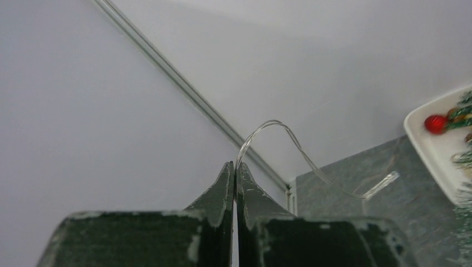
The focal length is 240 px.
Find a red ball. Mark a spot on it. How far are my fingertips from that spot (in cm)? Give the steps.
Where the fingertips would meet: pixel (236, 164), depth ~ 14.9 cm
Red ball: pixel (436, 120), depth ~ 65.7 cm
Ahead = object depth - fingertip depth = 65.7 - 14.9 = 50.8 cm
Right of the fingertips ~ 54.3 cm
Down from the fingertips ~ -5.6 cm
Straight-line distance = sqrt(ahead**2 + right**2 + down**2) = sqrt(50.8**2 + 54.3**2 + (-5.6)**2) = 74.6 cm
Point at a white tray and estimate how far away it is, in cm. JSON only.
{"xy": [434, 147], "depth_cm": 65.1}
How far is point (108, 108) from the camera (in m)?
0.51
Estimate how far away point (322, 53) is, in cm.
64.4
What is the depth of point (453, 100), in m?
0.66
